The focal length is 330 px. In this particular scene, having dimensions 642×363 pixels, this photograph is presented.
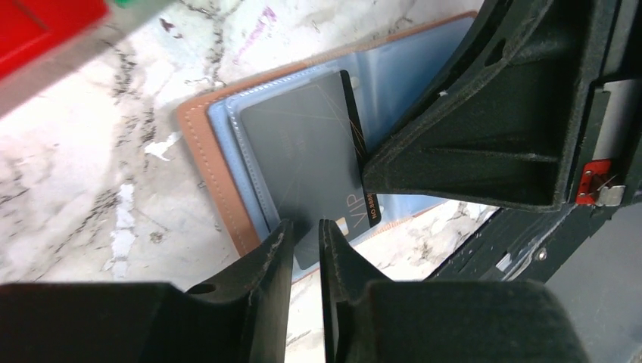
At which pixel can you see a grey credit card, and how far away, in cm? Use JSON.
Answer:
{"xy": [303, 151], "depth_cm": 14.6}

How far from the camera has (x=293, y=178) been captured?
14.8 centimetres

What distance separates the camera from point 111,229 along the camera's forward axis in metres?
0.131

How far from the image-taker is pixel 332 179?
0.157m

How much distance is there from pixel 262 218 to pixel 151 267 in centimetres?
5.3

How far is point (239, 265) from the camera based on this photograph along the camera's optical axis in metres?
0.091

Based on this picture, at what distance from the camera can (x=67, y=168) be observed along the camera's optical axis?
0.388 feet

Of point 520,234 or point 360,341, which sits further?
point 520,234

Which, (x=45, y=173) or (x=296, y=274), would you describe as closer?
(x=45, y=173)

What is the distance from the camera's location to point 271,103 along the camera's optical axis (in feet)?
0.440

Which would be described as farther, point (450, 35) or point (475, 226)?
point (475, 226)

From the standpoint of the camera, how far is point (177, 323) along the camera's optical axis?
0.034m

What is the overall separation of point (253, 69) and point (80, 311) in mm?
122

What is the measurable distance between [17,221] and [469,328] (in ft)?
0.493

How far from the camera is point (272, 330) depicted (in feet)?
0.254

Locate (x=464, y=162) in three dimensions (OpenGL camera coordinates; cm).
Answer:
(6.0, 1.0, -14.1)

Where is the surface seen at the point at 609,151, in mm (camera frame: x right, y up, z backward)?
(98, 12, -112)

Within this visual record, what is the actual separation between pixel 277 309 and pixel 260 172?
6.8cm
